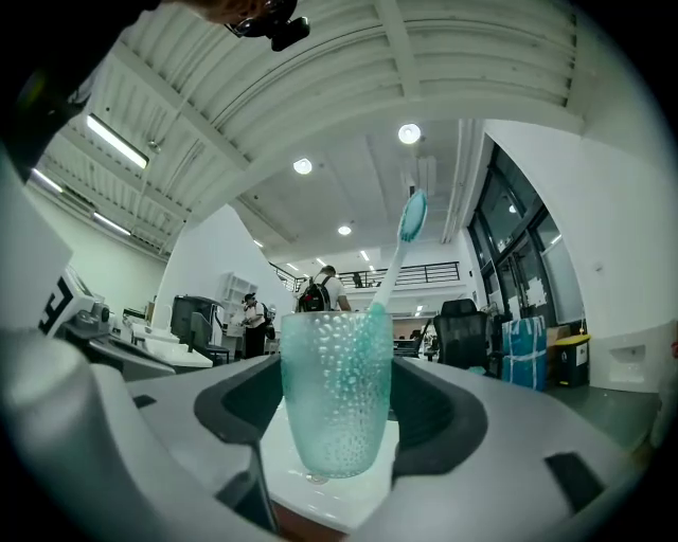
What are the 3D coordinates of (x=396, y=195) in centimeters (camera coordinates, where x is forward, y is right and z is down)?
(505.9, 203.2, -288.6)

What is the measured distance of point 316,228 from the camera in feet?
22.852

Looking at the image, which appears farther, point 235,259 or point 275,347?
point 275,347

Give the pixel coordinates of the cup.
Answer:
(333,391)

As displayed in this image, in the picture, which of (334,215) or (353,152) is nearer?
(353,152)

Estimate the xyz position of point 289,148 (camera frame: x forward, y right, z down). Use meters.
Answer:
(1.218, -0.456, -1.202)

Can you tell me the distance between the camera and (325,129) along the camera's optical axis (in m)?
1.060

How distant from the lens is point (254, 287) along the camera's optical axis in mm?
3901

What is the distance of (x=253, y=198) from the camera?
5452 millimetres

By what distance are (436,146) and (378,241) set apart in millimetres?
4119

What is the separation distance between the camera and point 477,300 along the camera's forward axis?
3.796 m

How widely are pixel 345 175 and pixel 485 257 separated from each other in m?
4.983

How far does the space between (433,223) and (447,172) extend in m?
2.244

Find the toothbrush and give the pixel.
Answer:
[398, 249]

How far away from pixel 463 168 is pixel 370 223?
4.008 m

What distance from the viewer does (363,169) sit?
4353 mm

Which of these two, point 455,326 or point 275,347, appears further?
point 275,347

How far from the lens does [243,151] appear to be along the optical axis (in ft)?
4.472

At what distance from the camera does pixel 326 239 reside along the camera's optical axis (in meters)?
7.434
